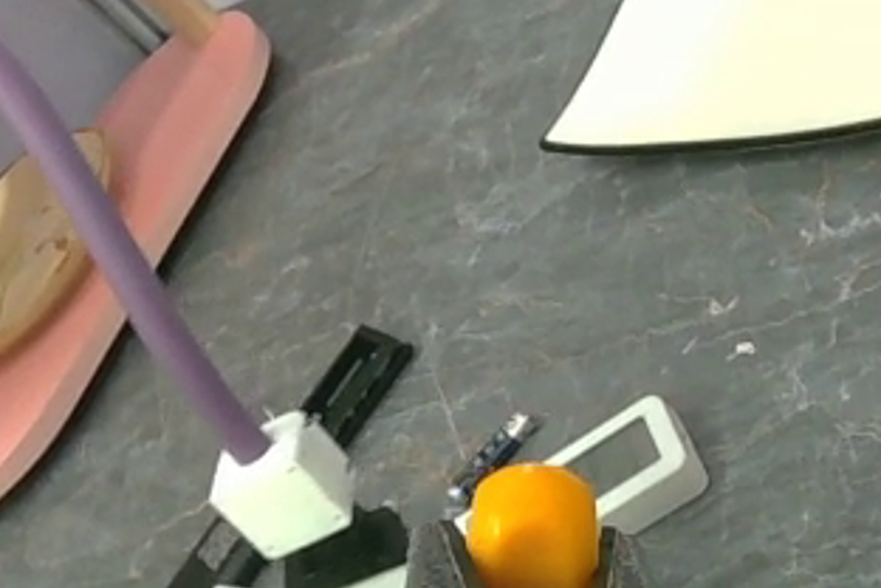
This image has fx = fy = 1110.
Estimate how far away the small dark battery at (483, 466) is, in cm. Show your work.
True span ~ 4.8 cm
Edge pixels: (447, 506), (532, 415)
Span in the image = sqrt((532 - 447)**2 + (506 - 415)**2) = 125 px
Depth = focal length * true span / span in the image = 1110 * 4.8 / 125 = 42.6 cm
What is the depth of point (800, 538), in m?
0.342
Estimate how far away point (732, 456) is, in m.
0.372
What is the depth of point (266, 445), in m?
0.191
